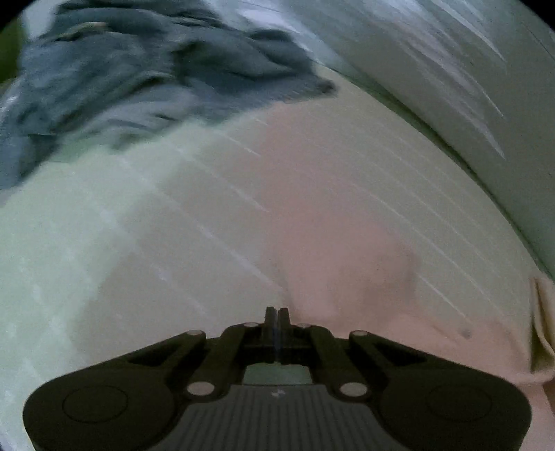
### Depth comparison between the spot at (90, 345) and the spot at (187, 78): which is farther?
The farther one is the spot at (187, 78).

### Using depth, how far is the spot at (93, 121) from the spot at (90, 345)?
0.213 m or so.

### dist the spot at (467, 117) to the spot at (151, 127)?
approx 0.400 m

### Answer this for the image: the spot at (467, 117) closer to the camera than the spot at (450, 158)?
yes

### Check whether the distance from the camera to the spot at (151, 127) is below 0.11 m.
no

